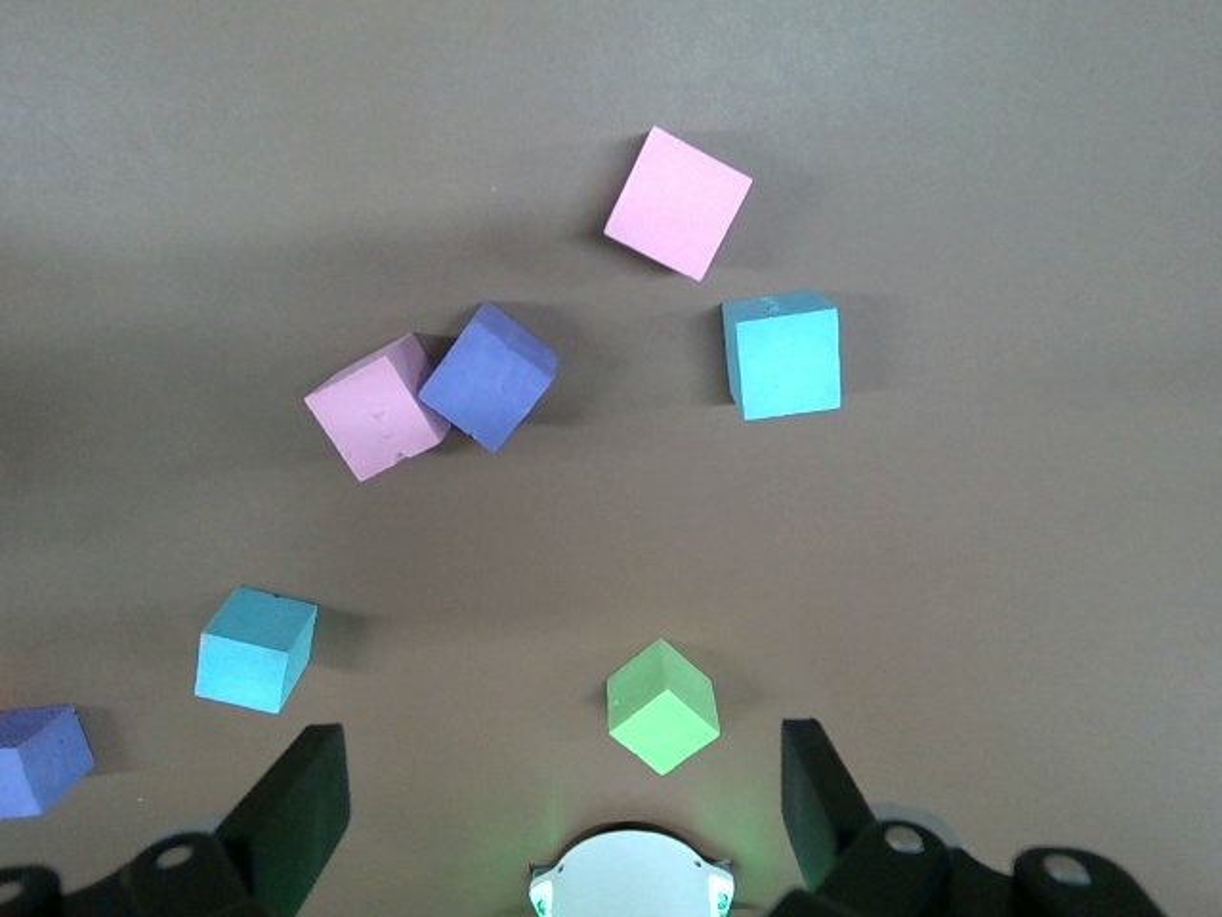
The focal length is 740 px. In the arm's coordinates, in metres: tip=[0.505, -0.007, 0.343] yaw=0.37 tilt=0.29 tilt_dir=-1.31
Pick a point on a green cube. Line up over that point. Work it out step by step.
Green cube: pixel (659, 698)
Spot straight below the gripper: (610, 341)
Error right in the image ≈ 0.035 m
Error up in the image ≈ -0.246 m
Image right, in the arm's axes = (cos(yaw), sin(yaw)) = (cos(0.37), sin(0.37)) = (0.932, 0.362)
Image up, in the arm's axes = (-sin(yaw), cos(yaw)) = (-0.362, 0.932)
Move = error right × image right + error up × image up = 0.035 × (0.932, 0.362) + (-0.246) × (-0.362, 0.932) = (0.122, -0.217) m
Goal = tip + move = (0.505, -0.007) + (0.122, -0.217) = (0.627, -0.224) m
Length of the move = √(0.122² + (-0.217)²) = 0.249 m
Lined up before the move (within 0.02 m)? 0.249 ≥ 0.02, so no
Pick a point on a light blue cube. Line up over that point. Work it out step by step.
Light blue cube: pixel (256, 640)
Spot straight below the gripper: (610, 341)
Error right in the image ≈ -0.249 m
Error up in the image ≈ -0.200 m
Image right, in the arm's axes = (cos(yaw), sin(yaw)) = (cos(0.37), sin(0.37)) = (0.932, 0.362)
Image up, in the arm's axes = (-sin(yaw), cos(yaw)) = (-0.362, 0.932)
Move = error right × image right + error up × image up = -0.249 × (0.932, 0.362) + (-0.200) × (-0.362, 0.932) = (-0.160, -0.277) m
Goal = tip + move = (0.505, -0.007) + (-0.160, -0.277) = (0.345, -0.284) m
Length of the move = √((-0.160)² + (-0.277)²) = 0.320 m
Lined up before the move (within 0.02 m)? 0.320 ≥ 0.02, so no
